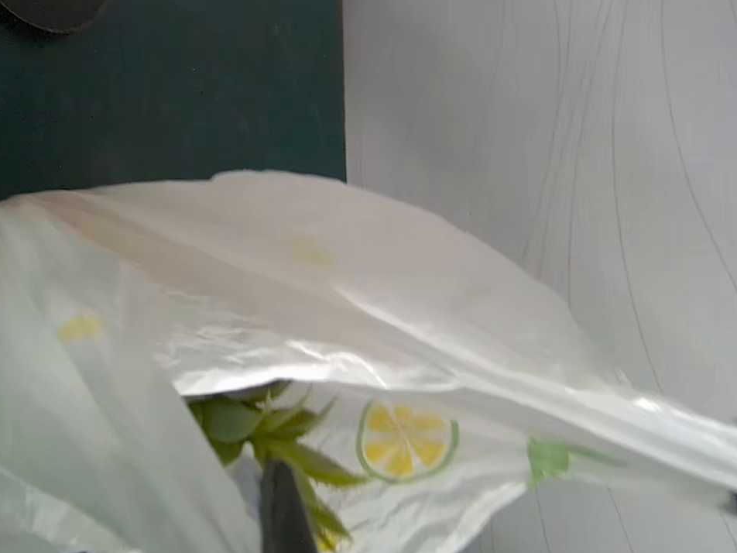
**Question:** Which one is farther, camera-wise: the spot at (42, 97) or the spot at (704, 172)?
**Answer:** The spot at (704, 172)

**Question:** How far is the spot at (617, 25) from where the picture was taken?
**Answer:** ~64.5 cm

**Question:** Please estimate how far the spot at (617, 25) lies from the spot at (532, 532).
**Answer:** ~58.0 cm

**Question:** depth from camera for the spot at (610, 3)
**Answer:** ~64.6 cm

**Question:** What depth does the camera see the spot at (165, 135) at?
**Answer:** ~46.1 cm

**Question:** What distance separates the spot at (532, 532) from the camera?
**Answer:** ~74.7 cm

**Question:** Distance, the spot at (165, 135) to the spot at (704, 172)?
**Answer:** ~56.4 cm

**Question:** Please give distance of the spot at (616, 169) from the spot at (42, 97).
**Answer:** ~61.3 cm

